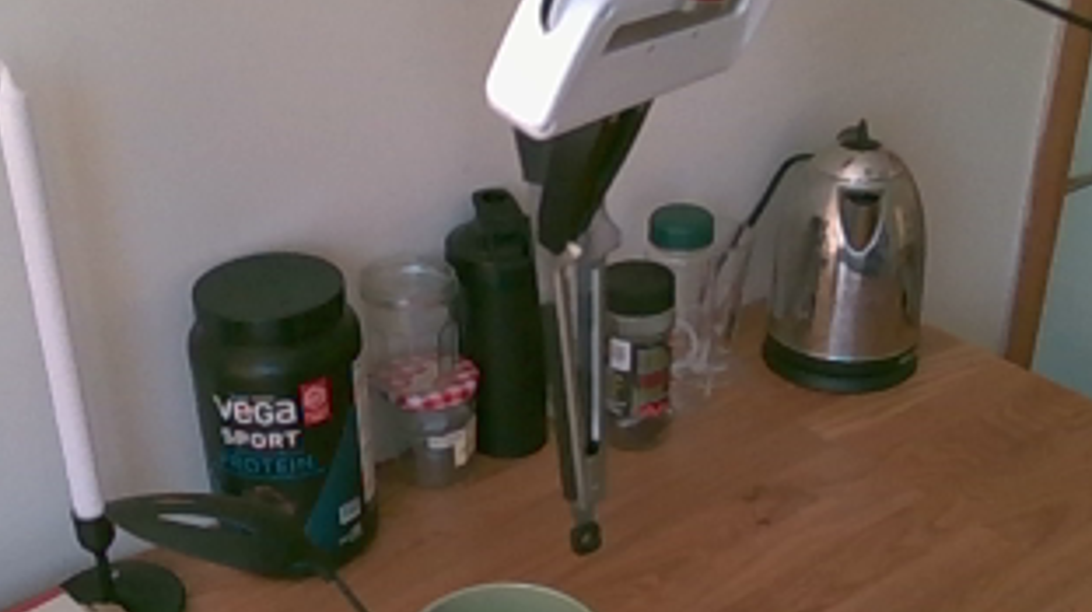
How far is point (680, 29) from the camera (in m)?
0.666
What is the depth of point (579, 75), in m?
0.611
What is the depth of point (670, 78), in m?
0.692
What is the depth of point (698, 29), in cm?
68.2
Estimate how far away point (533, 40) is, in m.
0.600
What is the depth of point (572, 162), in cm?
71.2
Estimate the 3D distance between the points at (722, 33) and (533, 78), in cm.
15.0
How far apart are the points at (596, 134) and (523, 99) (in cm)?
8.8
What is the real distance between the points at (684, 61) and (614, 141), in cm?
5.3
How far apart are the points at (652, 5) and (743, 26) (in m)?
0.116
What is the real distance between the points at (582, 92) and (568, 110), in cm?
1.0
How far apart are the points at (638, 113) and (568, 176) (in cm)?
4.8
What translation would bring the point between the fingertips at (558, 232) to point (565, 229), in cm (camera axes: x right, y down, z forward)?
0.3, 0.0, -1.5
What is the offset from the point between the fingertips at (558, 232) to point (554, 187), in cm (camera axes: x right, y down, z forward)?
-0.3, -2.1, -2.4
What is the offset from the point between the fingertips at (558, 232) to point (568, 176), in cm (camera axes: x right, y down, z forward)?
0.4, -2.5, -3.4
